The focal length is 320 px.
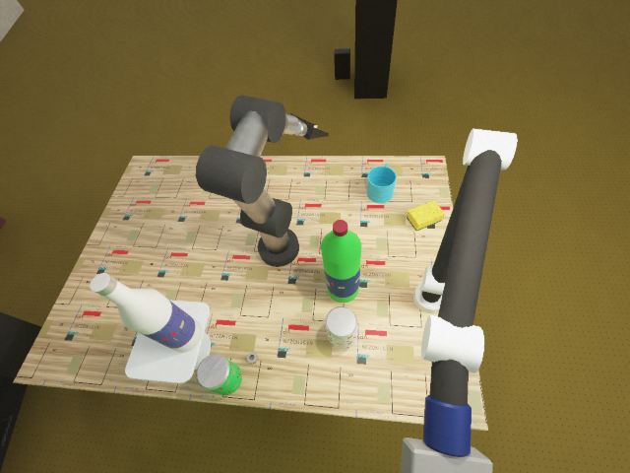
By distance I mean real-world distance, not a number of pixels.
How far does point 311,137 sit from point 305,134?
0.061 feet

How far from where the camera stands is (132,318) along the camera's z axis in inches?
21.59

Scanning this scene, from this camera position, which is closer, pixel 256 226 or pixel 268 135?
pixel 268 135

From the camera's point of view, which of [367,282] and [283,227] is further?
[367,282]

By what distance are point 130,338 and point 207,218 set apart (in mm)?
413

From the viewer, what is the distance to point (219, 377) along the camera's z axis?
0.70 m

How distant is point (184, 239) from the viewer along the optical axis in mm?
1030

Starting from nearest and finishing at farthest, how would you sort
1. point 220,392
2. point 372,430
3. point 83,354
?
point 220,392, point 83,354, point 372,430

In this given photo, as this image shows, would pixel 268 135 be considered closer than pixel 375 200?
Yes

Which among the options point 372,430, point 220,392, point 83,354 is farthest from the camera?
point 372,430

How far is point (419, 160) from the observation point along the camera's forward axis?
1.12m

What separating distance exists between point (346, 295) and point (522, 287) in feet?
3.80

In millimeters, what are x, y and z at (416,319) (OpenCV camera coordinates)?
(262, 214, 832)

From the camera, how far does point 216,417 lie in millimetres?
1369

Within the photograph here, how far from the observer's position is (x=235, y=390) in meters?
0.78

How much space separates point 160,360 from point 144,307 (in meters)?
0.23

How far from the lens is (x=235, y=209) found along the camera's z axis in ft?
3.53

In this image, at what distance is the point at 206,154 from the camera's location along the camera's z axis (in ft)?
1.98

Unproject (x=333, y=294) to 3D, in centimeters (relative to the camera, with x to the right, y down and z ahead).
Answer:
(4.7, 15.0, 84.1)

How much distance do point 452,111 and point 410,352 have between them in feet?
6.44

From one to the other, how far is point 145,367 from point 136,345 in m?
0.06

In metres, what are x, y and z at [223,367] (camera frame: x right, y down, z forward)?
(-0.199, 0.285, 0.708)

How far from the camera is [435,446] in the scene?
38.5cm
